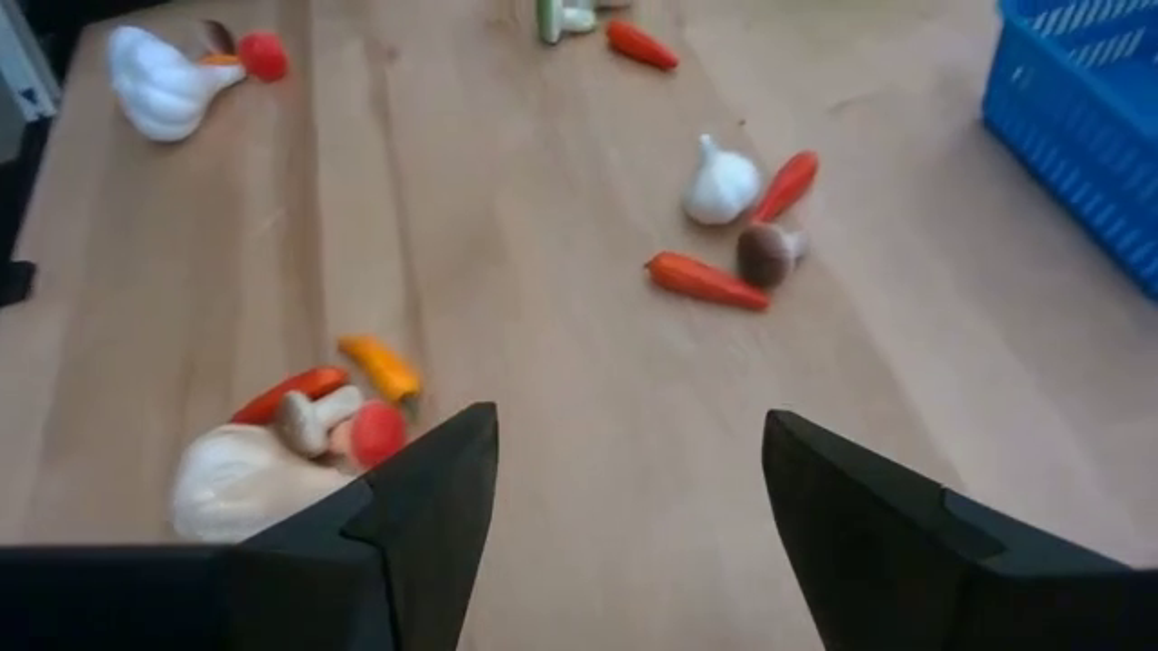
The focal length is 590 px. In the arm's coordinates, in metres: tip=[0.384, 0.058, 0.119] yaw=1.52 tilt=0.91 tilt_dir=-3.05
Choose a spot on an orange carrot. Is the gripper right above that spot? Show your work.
Orange carrot: at (684, 277)
Where the gripper would land: (669, 552)
Error right in the picture ~ 0.015 m
Error up in the picture ~ 0.113 m
Picture right, in the arm's axes = (cos(yaw), sin(yaw)) = (cos(1.52), sin(1.52)) = (0.051, 0.999)
Picture up, in the arm's axes = (-sin(yaw), cos(yaw)) = (-0.999, 0.051)
Move = error right * picture right + error up * picture up = 0.015 * (0.051, 0.999) + 0.113 * (-0.999, 0.051) = (-0.112, 0.021) m
New position = tip + move = (0.384, 0.058) + (-0.112, 0.021) = (0.272, 0.079) m
Length of the move = sqrt((-0.112)**2 + 0.021**2) = 0.114 m
Lined up (within 0.02 m)? 0.114 >= 0.02, so no
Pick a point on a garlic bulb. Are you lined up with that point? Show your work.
Garlic bulb: at (721, 192)
Where the gripper would land: (669, 552)
Error right in the picture ~ 0.035 m
Error up in the picture ~ 0.150 m
Picture right, in the arm's axes = (cos(yaw), sin(yaw)) = (cos(1.52), sin(1.52)) = (0.051, 0.999)
Picture up, in the arm's axes = (-sin(yaw), cos(yaw)) = (-0.999, 0.051)
Move = error right * picture right + error up * picture up = 0.035 * (0.051, 0.999) + 0.150 * (-0.999, 0.051) = (-0.148, 0.043) m
New position = tip + move = (0.384, 0.058) + (-0.148, 0.043) = (0.236, 0.101) m
Length of the move = sqrt((-0.148)**2 + 0.043**2) = 0.154 m
Lined up (within 0.02 m)? 0.154 >= 0.02, so no
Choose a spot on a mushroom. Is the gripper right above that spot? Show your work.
Mushroom: at (769, 245)
Where the gripper would land: (669, 552)
Error right in the picture ~ 0.052 m
Error up in the picture ~ 0.119 m
Picture right, in the arm's axes = (cos(yaw), sin(yaw)) = (cos(1.52), sin(1.52)) = (0.051, 0.999)
Picture up, in the arm's axes = (-sin(yaw), cos(yaw)) = (-0.999, 0.051)
Move = error right * picture right + error up * picture up = 0.052 * (0.051, 0.999) + 0.119 * (-0.999, 0.051) = (-0.116, 0.058) m
New position = tip + move = (0.384, 0.058) + (-0.116, 0.058) = (0.268, 0.116) m
Length of the move = sqrt((-0.116)**2 + 0.058**2) = 0.130 m
Lined up (within 0.02 m)? 0.130 >= 0.02, so no
